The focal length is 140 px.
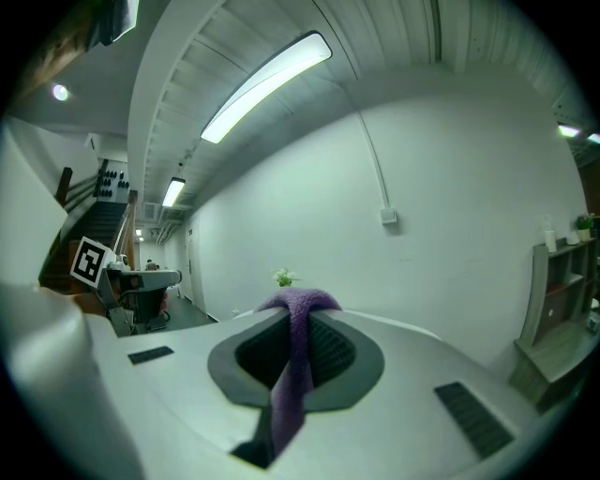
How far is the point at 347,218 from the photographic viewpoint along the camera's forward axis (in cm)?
89.6

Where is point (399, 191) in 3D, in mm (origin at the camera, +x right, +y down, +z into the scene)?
(604, -266, 708)

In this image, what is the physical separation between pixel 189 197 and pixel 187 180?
32.32 inches

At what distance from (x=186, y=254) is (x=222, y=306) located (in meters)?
2.277

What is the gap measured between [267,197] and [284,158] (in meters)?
0.400

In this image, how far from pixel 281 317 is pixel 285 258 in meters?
1.121

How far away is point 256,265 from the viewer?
1.420 metres

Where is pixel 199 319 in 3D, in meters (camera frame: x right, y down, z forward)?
(-1.978, 1.662, 2.252)

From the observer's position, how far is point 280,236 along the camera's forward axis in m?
1.226

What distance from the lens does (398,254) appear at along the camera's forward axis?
712mm

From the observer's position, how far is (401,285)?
0.691m

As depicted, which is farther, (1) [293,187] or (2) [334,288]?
(1) [293,187]

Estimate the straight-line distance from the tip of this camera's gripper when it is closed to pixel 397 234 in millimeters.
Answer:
849

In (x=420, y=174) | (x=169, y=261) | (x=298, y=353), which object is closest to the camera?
(x=298, y=353)

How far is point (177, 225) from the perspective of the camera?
12.313 feet

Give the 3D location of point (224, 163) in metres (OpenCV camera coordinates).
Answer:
(-1.152, -1.151, 1.931)

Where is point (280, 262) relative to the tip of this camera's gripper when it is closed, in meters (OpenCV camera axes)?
(-0.142, 0.179, 1.115)

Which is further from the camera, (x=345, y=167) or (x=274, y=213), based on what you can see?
(x=274, y=213)

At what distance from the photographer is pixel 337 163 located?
3.058ft

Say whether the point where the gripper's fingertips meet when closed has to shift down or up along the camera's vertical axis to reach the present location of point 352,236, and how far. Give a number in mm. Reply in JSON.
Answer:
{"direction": "up", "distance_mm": 52}

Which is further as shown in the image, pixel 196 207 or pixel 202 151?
pixel 196 207

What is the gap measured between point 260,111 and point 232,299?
2.279m

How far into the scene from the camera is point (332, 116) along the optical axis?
3.083 feet

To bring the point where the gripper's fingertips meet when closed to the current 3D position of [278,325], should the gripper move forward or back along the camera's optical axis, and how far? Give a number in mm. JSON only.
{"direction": "back", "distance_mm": 29}

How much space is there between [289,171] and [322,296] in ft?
4.130

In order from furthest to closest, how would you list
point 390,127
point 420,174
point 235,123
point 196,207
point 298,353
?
1. point 196,207
2. point 235,123
3. point 390,127
4. point 420,174
5. point 298,353

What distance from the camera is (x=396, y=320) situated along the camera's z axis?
2.250 ft
